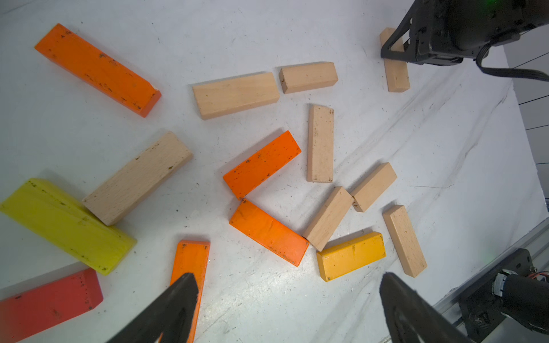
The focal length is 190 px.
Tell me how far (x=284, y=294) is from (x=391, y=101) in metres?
0.293

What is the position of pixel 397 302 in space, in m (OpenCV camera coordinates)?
(0.047, 0.050, 0.078)

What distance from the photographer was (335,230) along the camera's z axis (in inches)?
9.70

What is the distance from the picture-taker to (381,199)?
0.274 meters

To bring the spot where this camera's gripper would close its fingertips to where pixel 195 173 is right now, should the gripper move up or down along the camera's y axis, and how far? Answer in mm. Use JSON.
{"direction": "up", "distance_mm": 48}

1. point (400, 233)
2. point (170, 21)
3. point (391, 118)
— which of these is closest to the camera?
point (170, 21)

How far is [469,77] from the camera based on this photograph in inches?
14.24

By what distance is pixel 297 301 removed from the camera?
22.3 cm

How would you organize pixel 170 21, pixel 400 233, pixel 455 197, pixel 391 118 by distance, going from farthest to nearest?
pixel 455 197
pixel 391 118
pixel 400 233
pixel 170 21

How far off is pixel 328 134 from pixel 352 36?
6.08 inches

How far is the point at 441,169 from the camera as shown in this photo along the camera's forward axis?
0.317 meters

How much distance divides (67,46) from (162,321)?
22.7 cm

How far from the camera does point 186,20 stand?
21.1 centimetres

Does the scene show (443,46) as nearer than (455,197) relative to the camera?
Yes

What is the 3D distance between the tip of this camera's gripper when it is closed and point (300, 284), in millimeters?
151

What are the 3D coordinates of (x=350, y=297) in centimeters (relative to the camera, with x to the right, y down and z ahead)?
(8.7, 15.0, 24.5)

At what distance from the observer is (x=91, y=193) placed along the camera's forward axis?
16.2 cm

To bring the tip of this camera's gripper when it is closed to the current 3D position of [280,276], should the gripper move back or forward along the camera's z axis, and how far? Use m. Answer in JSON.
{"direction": "forward", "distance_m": 0.124}

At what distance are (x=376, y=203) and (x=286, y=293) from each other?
0.533ft

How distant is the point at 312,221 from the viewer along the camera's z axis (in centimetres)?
23.2

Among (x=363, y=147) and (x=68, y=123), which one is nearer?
(x=68, y=123)

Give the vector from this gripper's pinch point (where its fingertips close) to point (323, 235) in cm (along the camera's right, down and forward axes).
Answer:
(4.8, 1.9, 12.9)

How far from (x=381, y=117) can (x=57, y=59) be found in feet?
1.179

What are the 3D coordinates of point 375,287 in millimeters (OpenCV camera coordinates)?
(125, 145, 259)

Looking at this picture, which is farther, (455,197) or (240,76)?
(455,197)

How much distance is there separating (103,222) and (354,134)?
288 mm

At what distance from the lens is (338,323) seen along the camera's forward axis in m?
0.237
